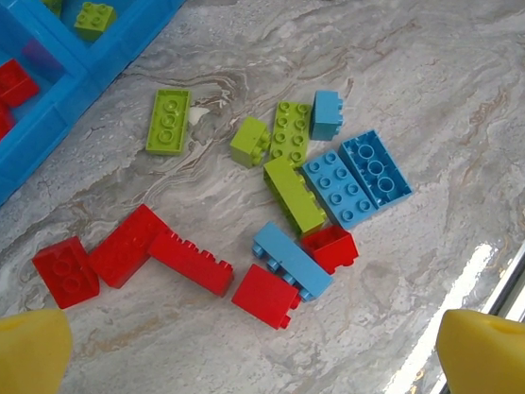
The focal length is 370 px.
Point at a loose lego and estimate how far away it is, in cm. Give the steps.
Location: (290, 201)
Opposite edges: (272, 160), (315, 230)
Span in the image = sqrt((315 - 272)^2 + (230 - 160)^2) = 82 px
Physical span ≈ 6.5 cm
Distance from the camera = focal length * physical span / span in the image = 370 * 6.5 / 82 = 29.3 cm
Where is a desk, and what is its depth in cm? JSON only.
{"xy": [431, 69], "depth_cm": 35.9}
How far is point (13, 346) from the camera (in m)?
0.073
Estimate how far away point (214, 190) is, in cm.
32.6
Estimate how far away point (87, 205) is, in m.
0.326
